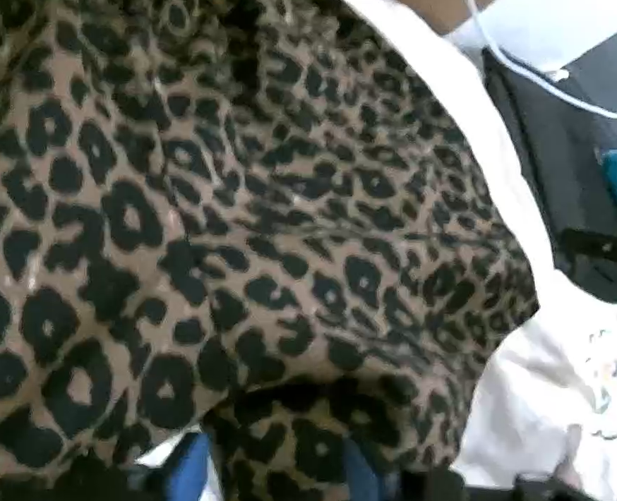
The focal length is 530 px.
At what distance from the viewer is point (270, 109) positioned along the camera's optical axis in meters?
0.305

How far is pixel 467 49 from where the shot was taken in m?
0.571

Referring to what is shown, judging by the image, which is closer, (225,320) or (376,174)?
(225,320)

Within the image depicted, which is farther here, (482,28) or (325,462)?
(482,28)

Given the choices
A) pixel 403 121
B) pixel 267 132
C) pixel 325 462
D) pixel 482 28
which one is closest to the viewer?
pixel 325 462

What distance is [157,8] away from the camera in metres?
0.294

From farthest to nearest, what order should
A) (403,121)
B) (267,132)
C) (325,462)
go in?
(403,121), (267,132), (325,462)

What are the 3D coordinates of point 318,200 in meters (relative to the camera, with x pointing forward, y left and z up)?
(0.292, -0.005, 0.027)

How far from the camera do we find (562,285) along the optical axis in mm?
456

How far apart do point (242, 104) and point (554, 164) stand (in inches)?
14.23

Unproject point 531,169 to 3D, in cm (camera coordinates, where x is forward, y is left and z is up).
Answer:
(50.4, -22.6, 8.7)

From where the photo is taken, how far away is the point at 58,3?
0.714 ft

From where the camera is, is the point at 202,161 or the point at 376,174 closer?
the point at 202,161

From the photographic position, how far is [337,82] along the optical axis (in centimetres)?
34.6

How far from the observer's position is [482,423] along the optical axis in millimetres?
310

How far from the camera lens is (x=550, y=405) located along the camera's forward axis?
0.359 metres

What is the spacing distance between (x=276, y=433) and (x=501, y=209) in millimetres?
310

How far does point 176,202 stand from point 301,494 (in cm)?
13.5

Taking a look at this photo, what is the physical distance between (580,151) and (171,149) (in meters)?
0.511

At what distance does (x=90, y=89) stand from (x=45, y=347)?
0.118 meters

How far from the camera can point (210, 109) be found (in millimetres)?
270

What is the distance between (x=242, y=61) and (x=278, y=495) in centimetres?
24.7

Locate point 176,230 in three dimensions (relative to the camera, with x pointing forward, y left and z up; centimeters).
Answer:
(21.7, 5.5, 0.9)
